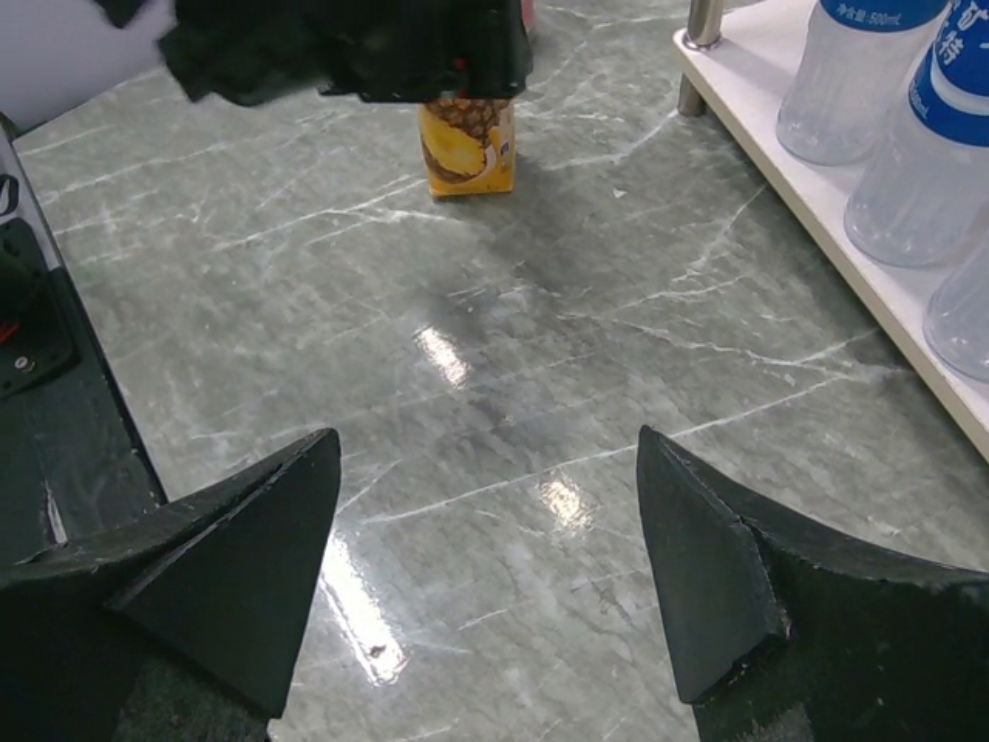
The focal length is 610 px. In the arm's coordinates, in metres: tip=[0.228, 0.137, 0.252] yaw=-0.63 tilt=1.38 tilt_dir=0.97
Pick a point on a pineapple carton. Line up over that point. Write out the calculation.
Pineapple carton: at (469, 135)
Spot straight below the gripper: (554, 597)
Offset right in the picture ≈ -0.048 m
Offset up in the picture ≈ 0.313 m
Picture right, in the arm's axes = (cos(yaw), sin(yaw)) = (cos(-0.63), sin(-0.63)) = (0.808, -0.589)
Picture up, in the arm's axes = (-sin(yaw), cos(yaw)) = (0.589, 0.808)
Move = offset right × picture right + offset up × picture up = -0.048 × (0.808, -0.589) + 0.313 × (0.589, 0.808) = (0.146, 0.281) m
New position = tip + move = (0.228, 0.137) + (0.146, 0.281) = (0.374, 0.418) m
Distance to move = √(0.146² + 0.281²) = 0.317 m
Lined up already (within 0.02 m)? 0.317 ≥ 0.02, so no
